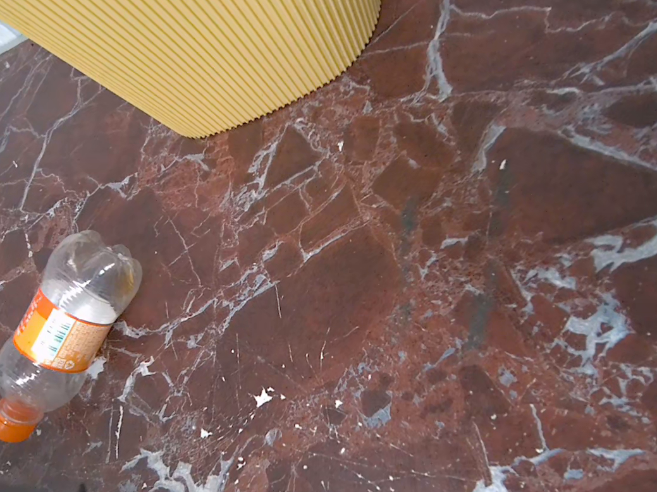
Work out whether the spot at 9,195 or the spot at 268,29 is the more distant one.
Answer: spot at 9,195
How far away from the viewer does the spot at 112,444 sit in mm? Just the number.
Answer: 302
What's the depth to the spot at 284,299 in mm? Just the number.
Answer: 282
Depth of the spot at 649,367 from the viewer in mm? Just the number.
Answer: 205
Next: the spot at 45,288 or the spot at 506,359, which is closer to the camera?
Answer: spot at 506,359
